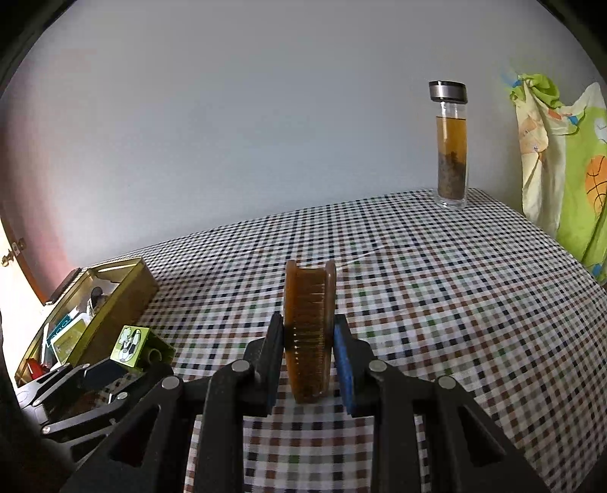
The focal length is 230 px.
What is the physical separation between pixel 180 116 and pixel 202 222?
0.719 feet

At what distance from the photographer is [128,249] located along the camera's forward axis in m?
0.466

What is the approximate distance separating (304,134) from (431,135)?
240 millimetres

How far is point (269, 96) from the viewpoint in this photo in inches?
12.31

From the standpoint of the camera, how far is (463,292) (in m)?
0.188

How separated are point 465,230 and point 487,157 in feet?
0.848

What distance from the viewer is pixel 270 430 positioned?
0.123 metres

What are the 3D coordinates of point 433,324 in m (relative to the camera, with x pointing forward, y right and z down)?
(0.170, 0.107, 0.053)

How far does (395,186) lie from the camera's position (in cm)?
40.4

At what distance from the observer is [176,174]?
1.243ft

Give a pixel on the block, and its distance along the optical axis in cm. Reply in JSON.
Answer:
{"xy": [133, 343], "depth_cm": 11.8}

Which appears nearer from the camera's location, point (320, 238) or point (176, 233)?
point (320, 238)

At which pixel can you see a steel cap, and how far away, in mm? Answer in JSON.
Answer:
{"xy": [448, 92], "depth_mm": 228}

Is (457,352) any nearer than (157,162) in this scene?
Yes

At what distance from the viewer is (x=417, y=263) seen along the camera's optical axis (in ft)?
0.782

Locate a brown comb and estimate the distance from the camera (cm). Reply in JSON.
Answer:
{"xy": [309, 322], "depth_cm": 10.9}

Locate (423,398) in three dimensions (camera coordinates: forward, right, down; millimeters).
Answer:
(62, 40, 47)

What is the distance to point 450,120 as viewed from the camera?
0.258 m

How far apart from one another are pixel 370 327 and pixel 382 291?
4.7cm

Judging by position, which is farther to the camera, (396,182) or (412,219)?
(396,182)
